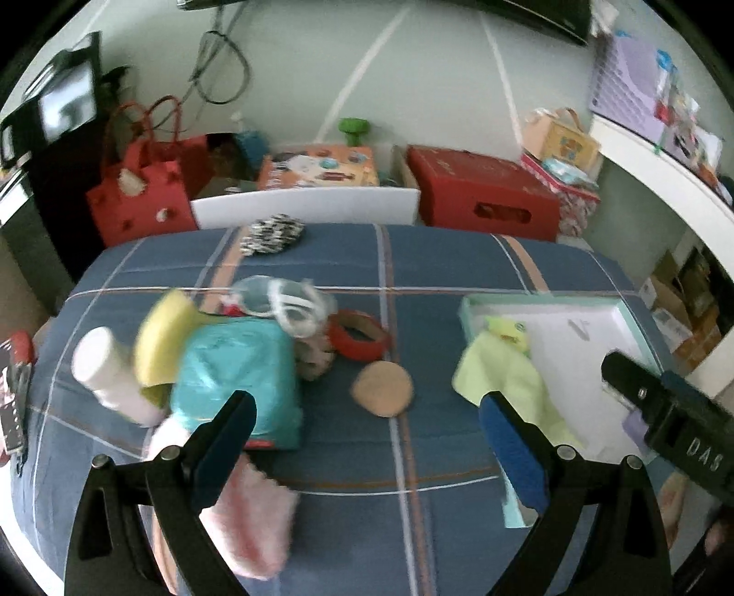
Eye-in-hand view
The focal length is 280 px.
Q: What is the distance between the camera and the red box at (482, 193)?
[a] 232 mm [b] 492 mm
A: b
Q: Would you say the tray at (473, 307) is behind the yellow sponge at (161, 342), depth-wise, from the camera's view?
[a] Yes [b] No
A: a
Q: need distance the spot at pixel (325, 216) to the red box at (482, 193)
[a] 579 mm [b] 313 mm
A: b
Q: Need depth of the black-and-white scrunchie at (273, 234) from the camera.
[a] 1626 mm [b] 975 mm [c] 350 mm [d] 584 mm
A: c
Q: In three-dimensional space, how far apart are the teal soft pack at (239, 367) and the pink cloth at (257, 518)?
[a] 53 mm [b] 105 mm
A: b
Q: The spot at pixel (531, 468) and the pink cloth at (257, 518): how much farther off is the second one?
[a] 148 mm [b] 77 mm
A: b
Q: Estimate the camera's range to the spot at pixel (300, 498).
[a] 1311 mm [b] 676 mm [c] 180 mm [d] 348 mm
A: c
